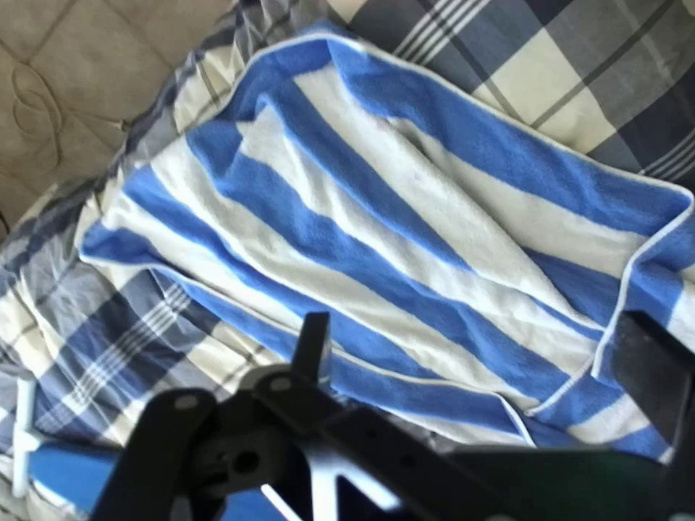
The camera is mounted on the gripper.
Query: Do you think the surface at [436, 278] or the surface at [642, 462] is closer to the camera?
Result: It looks like the surface at [642, 462] is nearer.
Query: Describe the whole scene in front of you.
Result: A blue and white striped towel lies rumpled on plaid bedding in blue, grey and cream. A tiled floor with a thin, pale cord on it shows in the upper left corner. Black gripper parts cover much of the bottom of the view.
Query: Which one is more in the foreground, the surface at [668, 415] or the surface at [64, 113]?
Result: The surface at [668, 415] is closest.
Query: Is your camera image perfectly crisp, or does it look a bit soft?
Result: It looks a bit soft, with fine details slightly blurred.
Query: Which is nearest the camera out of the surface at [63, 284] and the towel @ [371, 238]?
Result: The closer one is the towel @ [371, 238].
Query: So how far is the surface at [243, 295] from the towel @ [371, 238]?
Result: I get 23.4 cm.
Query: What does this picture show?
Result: It shows a striped blue and white towel spread loosely over plaid fabric, seen from above past a black gripper.
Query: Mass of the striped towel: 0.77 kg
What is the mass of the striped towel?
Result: The striped towel has a mass of 0.77 kg.
